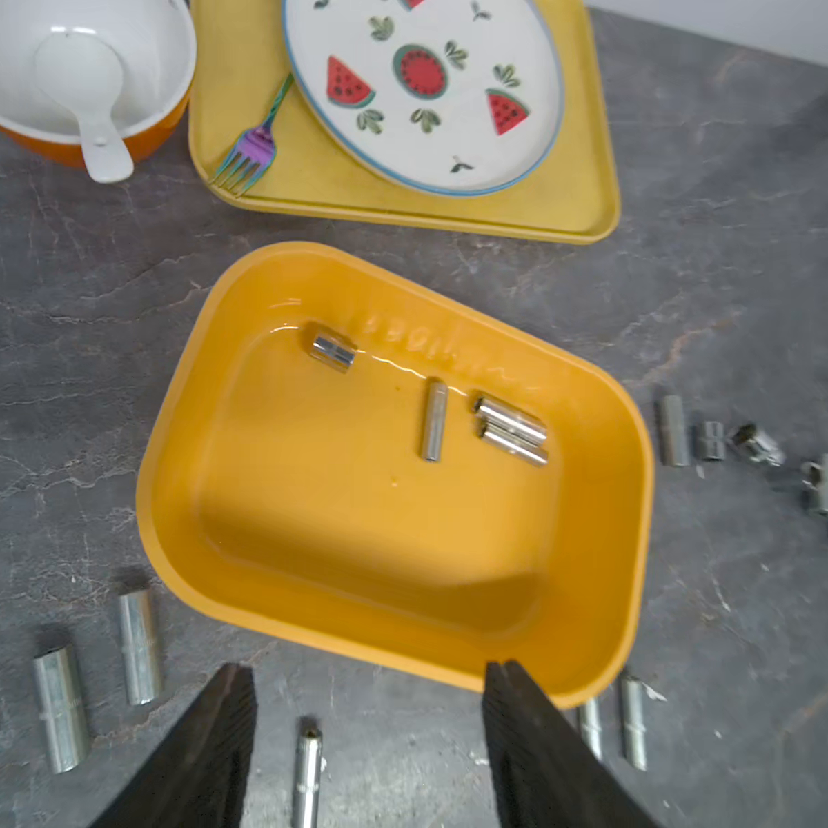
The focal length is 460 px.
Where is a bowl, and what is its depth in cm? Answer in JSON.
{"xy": [388, 559], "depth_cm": 26.9}
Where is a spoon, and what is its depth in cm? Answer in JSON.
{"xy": [79, 70], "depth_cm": 25.9}
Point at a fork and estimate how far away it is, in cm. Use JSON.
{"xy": [250, 159], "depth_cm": 28.6}
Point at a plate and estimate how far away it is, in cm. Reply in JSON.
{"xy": [429, 81], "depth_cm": 32.8}
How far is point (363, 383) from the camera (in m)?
0.28
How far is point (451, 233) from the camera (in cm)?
32.4
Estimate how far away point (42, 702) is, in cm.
20.8
